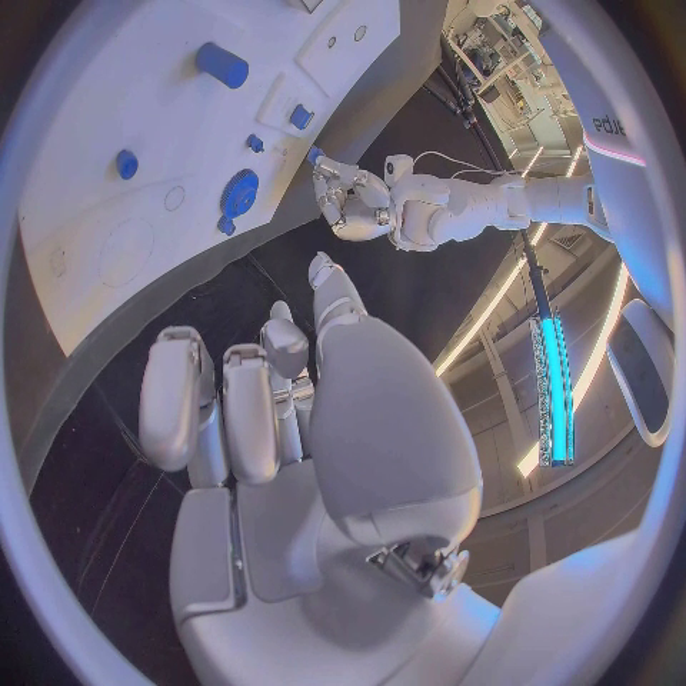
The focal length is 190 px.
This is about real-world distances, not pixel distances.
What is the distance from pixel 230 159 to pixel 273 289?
2.235ft

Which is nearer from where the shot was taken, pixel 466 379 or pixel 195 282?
pixel 195 282

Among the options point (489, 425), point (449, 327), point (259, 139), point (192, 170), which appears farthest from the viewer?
point (489, 425)

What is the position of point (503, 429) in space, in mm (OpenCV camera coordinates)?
(2370, 981, 2009)

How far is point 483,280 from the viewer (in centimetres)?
112.3

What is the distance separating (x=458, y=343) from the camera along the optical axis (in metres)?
2.38

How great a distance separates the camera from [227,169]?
16.9cm

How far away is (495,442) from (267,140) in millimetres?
3278

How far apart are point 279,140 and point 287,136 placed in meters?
0.02

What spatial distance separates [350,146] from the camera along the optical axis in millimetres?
438

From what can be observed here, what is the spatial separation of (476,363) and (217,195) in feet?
11.17

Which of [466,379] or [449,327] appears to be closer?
[449,327]

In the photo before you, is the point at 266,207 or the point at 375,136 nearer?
the point at 266,207

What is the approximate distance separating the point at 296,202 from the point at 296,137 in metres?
0.22

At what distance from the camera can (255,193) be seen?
0.23 meters

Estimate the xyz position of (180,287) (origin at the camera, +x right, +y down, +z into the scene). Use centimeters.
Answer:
(-24.4, -6.9, 24.0)

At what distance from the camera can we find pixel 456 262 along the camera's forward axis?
1.06 metres

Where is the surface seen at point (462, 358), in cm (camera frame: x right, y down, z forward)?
(203.2, 19.4, 271.7)

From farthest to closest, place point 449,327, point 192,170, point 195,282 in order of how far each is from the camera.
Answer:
point 449,327 > point 195,282 > point 192,170

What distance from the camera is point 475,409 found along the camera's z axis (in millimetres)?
2439

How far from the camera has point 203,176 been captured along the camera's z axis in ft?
0.47

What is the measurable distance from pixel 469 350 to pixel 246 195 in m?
3.32

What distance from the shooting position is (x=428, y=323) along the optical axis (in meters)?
1.25
